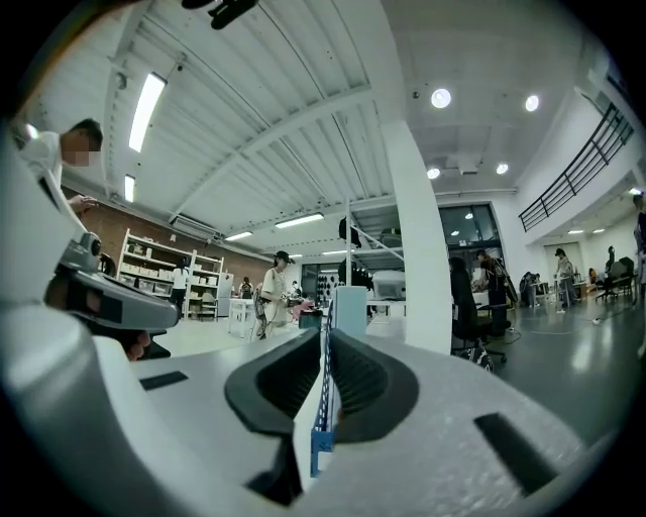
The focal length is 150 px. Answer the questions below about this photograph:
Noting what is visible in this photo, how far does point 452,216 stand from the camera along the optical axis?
5.28m

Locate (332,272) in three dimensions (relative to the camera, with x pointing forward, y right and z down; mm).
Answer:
(6550, 311, 780)

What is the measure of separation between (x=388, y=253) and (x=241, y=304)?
3.36 meters

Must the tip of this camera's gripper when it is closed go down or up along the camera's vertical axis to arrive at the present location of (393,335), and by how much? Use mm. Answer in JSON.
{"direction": "down", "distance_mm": 860}

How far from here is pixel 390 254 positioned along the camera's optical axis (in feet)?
4.38

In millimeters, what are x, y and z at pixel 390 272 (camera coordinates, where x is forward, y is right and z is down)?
(1237, 552, 154)

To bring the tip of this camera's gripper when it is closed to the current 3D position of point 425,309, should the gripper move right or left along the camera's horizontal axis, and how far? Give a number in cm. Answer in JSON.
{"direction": "right", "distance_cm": 58.5}

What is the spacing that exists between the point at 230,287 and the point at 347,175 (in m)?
5.17

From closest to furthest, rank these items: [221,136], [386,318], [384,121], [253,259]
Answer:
[384,121]
[221,136]
[386,318]
[253,259]

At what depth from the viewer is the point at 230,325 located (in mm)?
3072

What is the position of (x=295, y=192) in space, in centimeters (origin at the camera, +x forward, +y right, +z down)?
(282.9, -59.0, -120.9)

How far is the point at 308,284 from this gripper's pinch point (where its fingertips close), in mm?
6635

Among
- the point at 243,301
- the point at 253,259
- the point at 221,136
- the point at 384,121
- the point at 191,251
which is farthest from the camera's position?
the point at 253,259

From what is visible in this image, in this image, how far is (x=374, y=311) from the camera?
2812 millimetres

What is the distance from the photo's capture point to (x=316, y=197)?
2986 mm

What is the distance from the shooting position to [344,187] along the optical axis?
8.658 ft

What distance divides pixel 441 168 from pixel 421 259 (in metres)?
6.41

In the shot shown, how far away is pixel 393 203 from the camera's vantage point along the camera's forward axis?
128.3 centimetres

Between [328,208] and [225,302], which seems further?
[225,302]

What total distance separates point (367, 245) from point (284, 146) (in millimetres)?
1879

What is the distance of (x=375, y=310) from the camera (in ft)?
8.85

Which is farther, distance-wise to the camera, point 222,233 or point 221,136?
point 222,233

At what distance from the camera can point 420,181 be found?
3.092 ft

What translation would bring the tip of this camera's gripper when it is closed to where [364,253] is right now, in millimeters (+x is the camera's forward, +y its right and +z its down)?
(1219, 357, -55)

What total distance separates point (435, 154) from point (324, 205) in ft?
15.79

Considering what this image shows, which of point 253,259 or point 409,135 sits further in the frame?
point 253,259

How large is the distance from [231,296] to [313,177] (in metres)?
4.87
